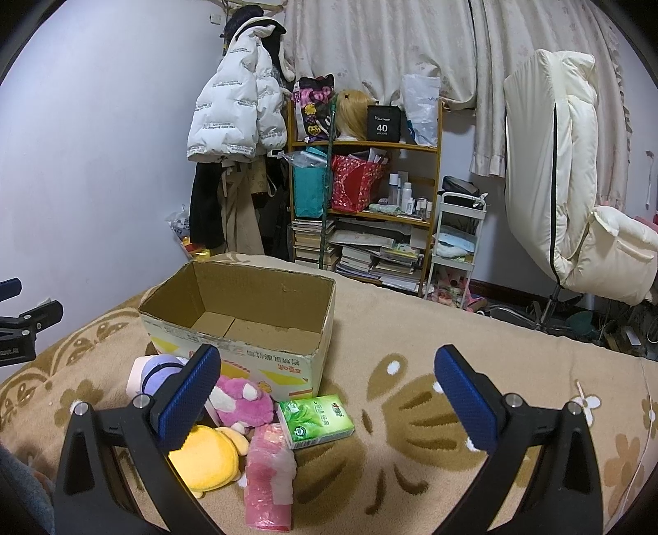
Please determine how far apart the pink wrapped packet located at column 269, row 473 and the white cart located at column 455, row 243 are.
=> 104.9 cm
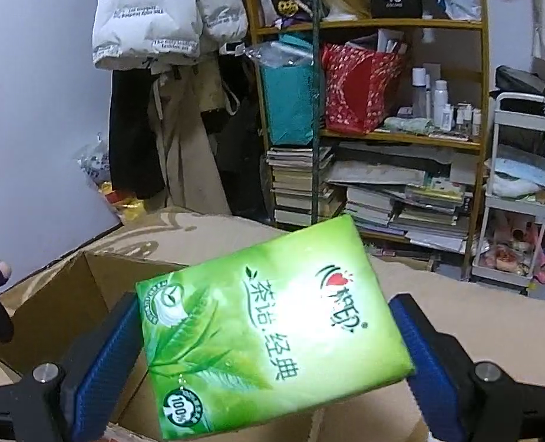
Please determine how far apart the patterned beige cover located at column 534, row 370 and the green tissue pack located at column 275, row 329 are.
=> 33.6 cm
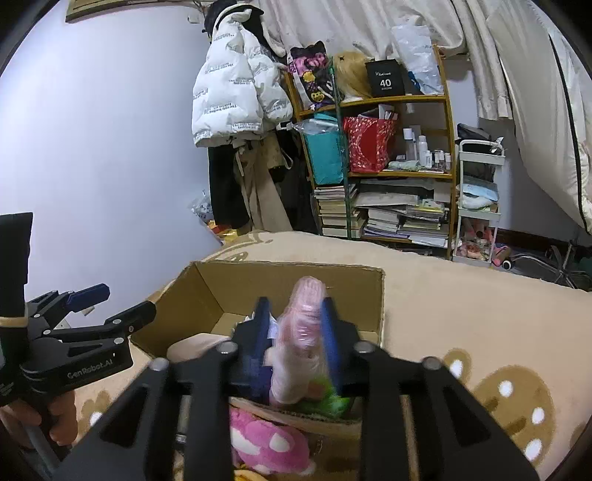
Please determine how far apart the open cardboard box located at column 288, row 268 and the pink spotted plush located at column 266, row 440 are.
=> 17.4 cm
